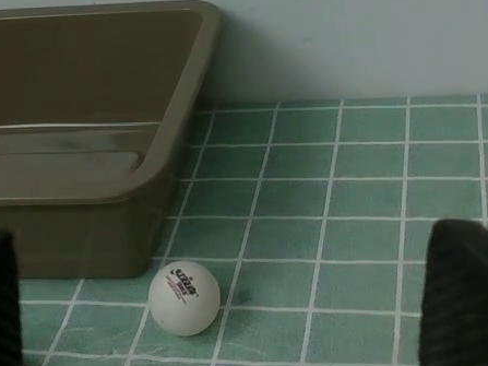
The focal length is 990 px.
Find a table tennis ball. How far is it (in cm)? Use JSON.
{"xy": [186, 296], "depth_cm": 53.3}
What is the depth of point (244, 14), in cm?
72.0
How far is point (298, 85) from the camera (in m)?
0.741
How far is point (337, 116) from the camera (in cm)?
71.7
